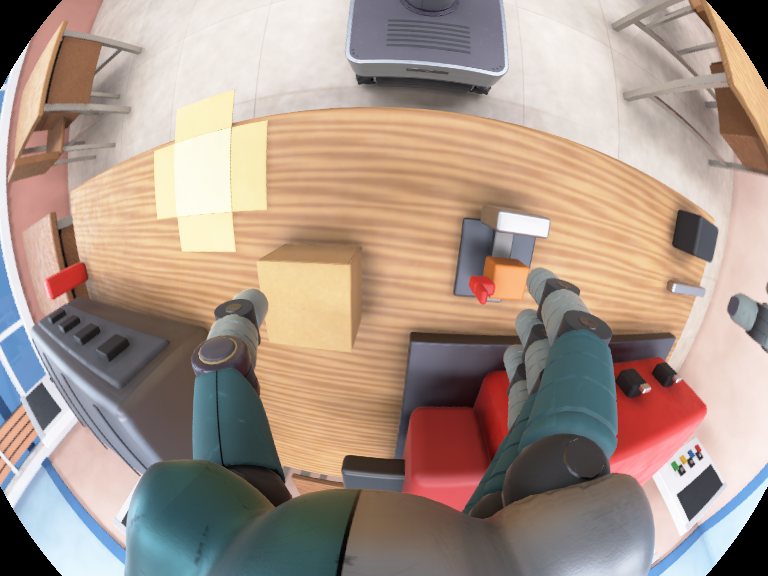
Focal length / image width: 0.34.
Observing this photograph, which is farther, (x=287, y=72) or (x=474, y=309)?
(x=287, y=72)

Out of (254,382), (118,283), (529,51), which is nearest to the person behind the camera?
(254,382)

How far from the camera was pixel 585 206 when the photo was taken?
294mm

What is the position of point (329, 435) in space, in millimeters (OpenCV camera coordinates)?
(-123, 333, 514)

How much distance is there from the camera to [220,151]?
11.65 inches

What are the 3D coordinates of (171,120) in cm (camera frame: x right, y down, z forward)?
(-118.4, -93.3, 88.7)

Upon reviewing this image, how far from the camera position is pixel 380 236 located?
0.34 m

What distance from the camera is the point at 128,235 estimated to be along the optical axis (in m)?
0.36

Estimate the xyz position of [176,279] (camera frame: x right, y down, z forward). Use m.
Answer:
(-0.397, -0.016, 0.388)

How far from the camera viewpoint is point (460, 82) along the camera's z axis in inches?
27.39

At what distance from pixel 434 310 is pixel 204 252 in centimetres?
38.7

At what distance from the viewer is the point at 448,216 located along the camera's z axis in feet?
1.05

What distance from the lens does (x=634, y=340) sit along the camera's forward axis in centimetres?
34.5

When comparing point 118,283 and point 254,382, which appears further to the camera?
point 118,283

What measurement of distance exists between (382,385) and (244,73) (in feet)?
4.64

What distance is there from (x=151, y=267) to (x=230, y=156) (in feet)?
1.00

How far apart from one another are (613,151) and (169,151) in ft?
5.50

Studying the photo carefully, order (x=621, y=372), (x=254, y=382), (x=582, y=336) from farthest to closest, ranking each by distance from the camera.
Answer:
(x=621, y=372) → (x=254, y=382) → (x=582, y=336)

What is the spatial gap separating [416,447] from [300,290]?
247mm

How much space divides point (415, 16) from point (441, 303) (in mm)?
919

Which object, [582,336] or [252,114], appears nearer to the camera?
[582,336]

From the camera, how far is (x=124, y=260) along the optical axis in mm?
383

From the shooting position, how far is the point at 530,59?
71.4 centimetres
